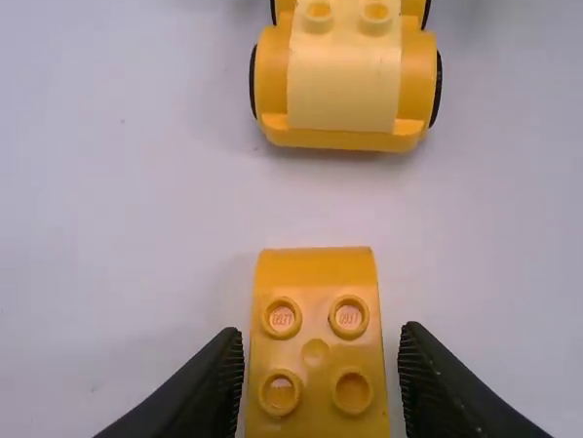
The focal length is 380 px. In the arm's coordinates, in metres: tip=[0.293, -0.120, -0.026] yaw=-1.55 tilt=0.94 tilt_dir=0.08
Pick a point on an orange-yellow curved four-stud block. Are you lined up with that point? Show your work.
Orange-yellow curved four-stud block: at (317, 351)
Spot straight below the gripper: (322, 345)
Error right in the picture ≈ -0.001 m
Error up in the picture ≈ -0.002 m
Picture right, in the arm's axes = (cos(yaw), sin(yaw)) = (cos(-1.55), sin(-1.55)) = (0.021, -1.000)
Picture up, in the arm's axes = (-sin(yaw), cos(yaw)) = (1.000, 0.021)
Move = error right × picture right + error up × picture up = -0.001 × (0.021, -1.000) + (-0.002) × (1.000, 0.021) = (-0.002, 0.001) m
Target = tip + move = (0.293, -0.120) + (-0.002, 0.001) = (0.291, -0.119) m
Length of the move = √((-0.002)² + 0.001²) = 0.002 m
Lined up (within 0.02 m)? 0.002 < 0.02, so yes
